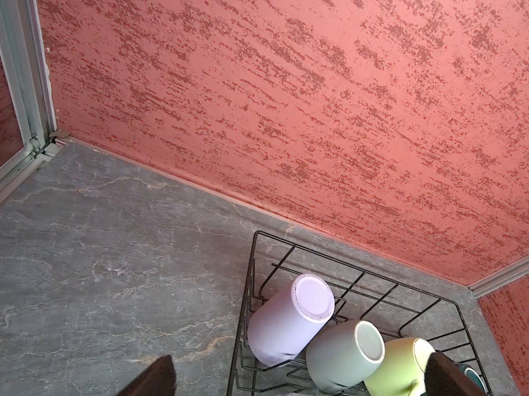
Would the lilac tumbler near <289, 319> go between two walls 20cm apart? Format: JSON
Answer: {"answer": true}
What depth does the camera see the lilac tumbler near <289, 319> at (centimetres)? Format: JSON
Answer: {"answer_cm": 30.4}
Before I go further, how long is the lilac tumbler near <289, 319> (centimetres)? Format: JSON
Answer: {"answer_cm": 14.0}
